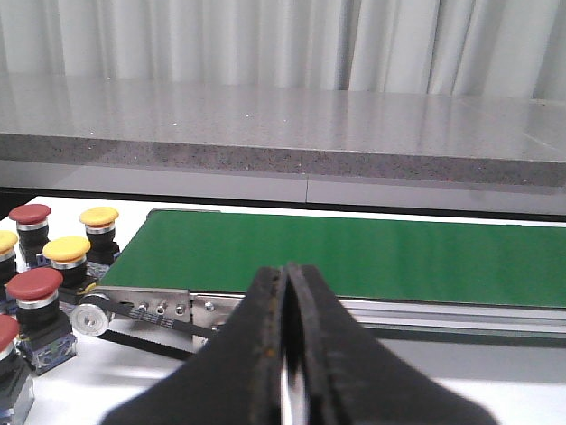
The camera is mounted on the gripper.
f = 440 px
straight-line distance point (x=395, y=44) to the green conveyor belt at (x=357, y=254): 0.927 m
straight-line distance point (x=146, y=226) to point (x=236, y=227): 0.091 m
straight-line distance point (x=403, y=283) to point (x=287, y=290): 0.273 m
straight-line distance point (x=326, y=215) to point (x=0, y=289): 0.413 m
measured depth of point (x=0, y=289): 0.406 m
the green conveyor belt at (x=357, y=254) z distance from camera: 0.411 m
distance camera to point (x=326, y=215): 0.660 m
